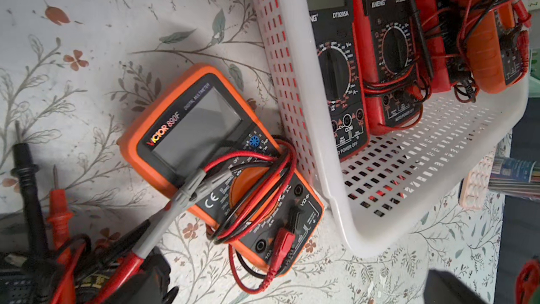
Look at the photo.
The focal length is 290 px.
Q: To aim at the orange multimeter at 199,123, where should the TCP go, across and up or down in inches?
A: 2 left / 0 up
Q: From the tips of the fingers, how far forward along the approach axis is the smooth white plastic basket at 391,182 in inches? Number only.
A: 6
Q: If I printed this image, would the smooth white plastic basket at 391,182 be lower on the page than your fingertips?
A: no
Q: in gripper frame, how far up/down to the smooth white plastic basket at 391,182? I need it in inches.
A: 3 down
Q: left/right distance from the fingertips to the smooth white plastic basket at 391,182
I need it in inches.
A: 4 right
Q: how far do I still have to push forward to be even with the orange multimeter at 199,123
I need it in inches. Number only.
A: 4
